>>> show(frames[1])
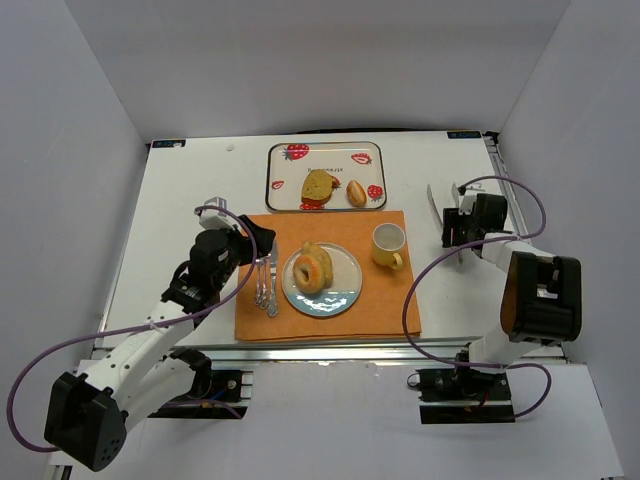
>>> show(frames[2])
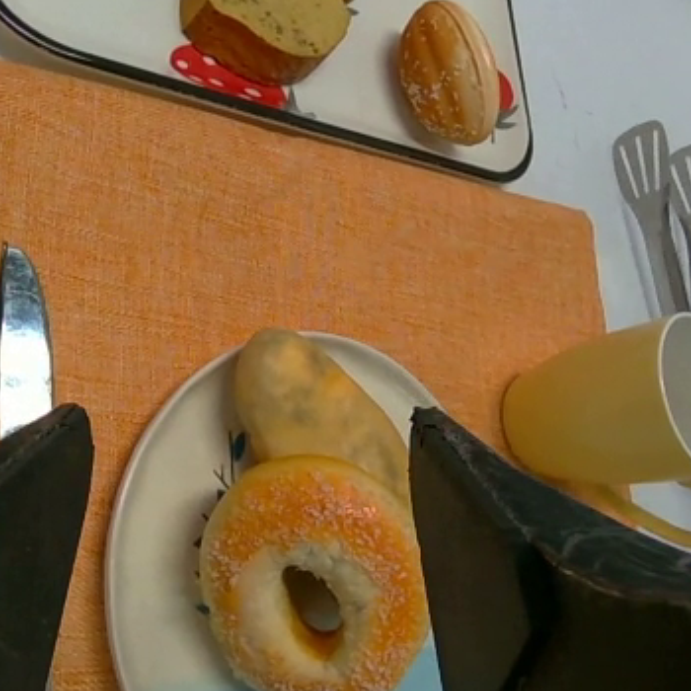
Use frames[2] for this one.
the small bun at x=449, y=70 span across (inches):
2.1
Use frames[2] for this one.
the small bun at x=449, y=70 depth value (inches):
16.7
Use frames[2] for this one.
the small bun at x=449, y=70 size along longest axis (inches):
3.3
